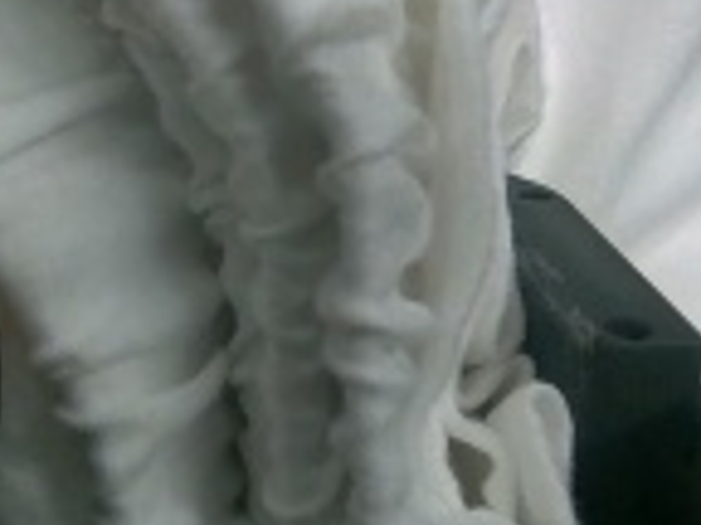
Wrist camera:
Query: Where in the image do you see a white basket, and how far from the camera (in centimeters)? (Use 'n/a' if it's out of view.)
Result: n/a
